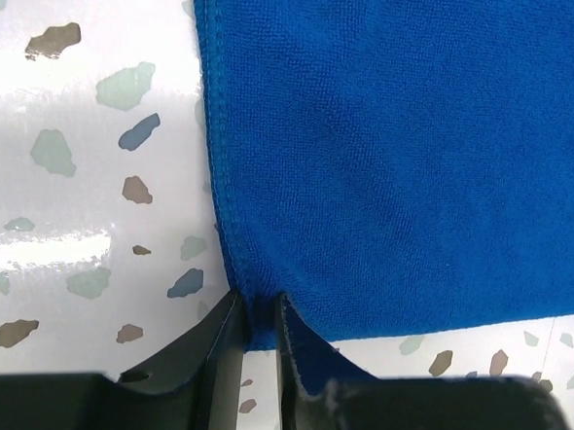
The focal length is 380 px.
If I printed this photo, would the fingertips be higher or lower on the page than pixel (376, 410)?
The fingertips are higher in the photo.
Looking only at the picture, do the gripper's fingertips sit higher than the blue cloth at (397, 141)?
No.
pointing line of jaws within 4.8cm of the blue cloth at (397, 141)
No
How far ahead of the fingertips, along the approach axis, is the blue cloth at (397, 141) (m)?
Around 0.044m forward.
